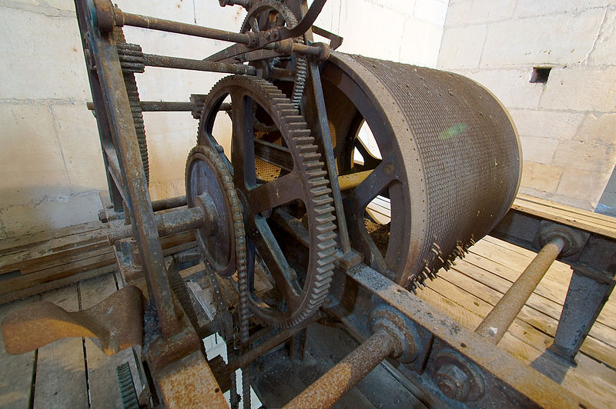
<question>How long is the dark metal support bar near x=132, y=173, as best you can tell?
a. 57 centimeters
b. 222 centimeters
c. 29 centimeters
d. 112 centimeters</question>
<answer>d.</answer>
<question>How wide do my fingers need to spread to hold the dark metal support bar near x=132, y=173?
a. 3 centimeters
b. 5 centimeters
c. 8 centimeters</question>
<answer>c.</answer>
